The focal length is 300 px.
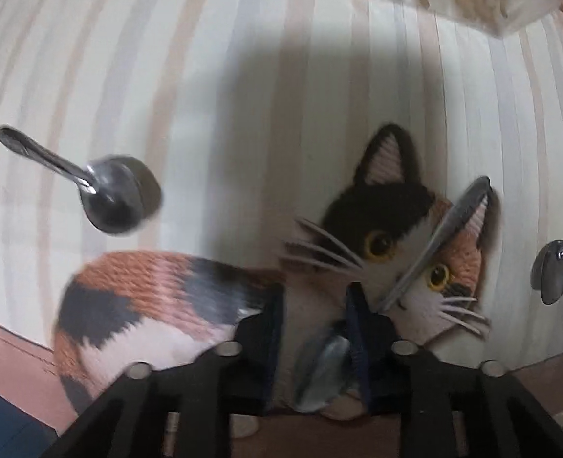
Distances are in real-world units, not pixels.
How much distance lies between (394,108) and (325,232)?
0.083m

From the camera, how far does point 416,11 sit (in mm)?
152

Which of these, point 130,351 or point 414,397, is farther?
point 130,351

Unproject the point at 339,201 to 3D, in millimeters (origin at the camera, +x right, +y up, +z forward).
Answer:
(31, 15, 158)

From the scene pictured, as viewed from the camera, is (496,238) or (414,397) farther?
(496,238)

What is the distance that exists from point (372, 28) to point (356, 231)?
130 millimetres

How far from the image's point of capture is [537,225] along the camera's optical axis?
157 millimetres

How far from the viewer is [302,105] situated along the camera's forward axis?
0.514ft

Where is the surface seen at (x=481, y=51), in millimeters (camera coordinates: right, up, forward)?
(142, 128, 153)

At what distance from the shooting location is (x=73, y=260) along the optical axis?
16.2cm

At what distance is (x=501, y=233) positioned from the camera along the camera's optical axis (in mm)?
158

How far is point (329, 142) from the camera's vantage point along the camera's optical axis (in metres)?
0.157

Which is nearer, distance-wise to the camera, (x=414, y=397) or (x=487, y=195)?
(x=414, y=397)

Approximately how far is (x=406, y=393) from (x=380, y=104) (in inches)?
5.84

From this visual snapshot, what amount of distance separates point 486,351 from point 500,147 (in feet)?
0.468

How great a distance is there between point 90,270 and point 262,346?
0.135 meters

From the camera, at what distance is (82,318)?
0.523 ft

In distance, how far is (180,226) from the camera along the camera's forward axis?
6.27 inches

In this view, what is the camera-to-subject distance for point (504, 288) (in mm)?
159

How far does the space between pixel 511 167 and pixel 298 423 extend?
0.218 m

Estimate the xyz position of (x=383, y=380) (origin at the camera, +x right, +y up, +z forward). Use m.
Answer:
(0.027, -0.043, 0.073)
